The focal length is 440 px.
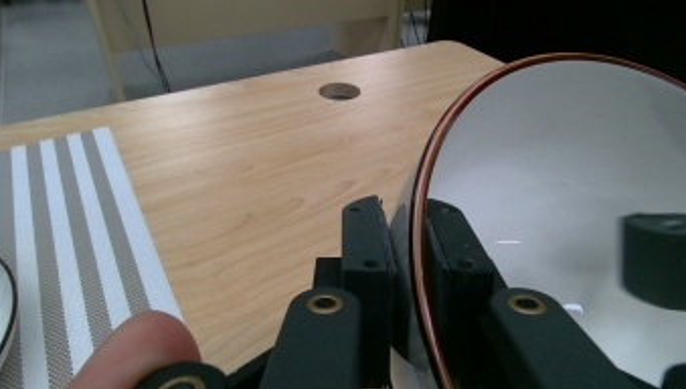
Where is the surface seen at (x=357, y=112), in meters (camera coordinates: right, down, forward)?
(0.016, -0.089, 0.481)

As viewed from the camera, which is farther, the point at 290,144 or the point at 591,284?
the point at 290,144

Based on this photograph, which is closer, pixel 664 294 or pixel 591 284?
pixel 664 294

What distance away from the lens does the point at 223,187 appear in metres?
0.37

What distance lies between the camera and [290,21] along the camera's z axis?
1.70 metres

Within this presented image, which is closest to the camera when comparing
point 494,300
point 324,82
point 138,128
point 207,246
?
point 494,300

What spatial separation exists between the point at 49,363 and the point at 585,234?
0.27 meters

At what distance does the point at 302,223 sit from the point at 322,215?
0.02 metres

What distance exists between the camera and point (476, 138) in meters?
0.11

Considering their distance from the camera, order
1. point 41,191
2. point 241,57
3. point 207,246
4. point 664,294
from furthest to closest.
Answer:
point 241,57 > point 41,191 > point 207,246 > point 664,294

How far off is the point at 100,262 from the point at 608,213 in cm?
30.1

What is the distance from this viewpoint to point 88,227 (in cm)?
32.9

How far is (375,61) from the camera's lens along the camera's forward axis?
1.962ft

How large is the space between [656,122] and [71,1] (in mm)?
3733

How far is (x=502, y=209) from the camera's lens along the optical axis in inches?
5.16

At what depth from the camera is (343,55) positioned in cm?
242.1

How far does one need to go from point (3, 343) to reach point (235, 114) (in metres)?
0.31

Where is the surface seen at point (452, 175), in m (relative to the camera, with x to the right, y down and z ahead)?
(0.029, -0.005, 0.116)

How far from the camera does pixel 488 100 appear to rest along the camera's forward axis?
10.5cm

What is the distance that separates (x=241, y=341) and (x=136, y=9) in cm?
147.9

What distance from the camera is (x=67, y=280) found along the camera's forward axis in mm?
288

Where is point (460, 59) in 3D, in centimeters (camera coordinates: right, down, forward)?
(16.5, -18.8, 61.4)

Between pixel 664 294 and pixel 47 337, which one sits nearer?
pixel 664 294
